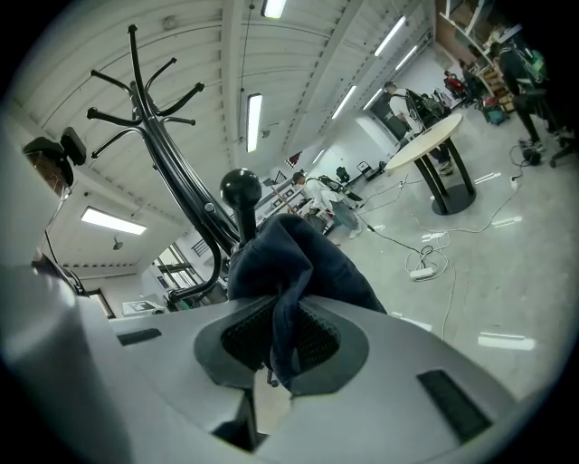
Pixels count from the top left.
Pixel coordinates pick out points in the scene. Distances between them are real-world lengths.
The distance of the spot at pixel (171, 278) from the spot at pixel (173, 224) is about 3.40 m.
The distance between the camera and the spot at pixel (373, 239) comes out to 1.81 m.
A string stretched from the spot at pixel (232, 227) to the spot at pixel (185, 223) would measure 4.03 m.
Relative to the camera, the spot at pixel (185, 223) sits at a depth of 3.18 m.
